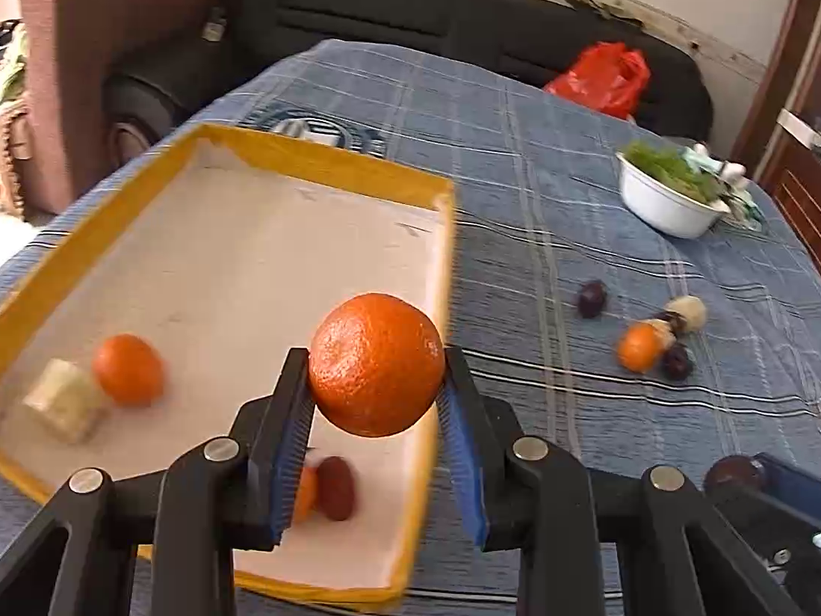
Q: If someone who confuses left with right were asked to point at the object on the left here, which would they point at, the orange tangerine at (376,364) or the pale fruit chunk?
A: the orange tangerine
Q: Hauling the pale fruit chunk over to the orange tangerine at (376,364), which side of the pale fruit chunk is the trailing side, left or right?
A: left
Q: Is the claim 'the dark plum is nearer the camera than the orange tangerine at (376,364)' false?
A: yes
Q: To make the orange tangerine at (376,364) as far from the camera as the pale fruit chunk, which way would the orange tangerine at (376,364) need to move, away from the camera or toward the camera?
A: away from the camera
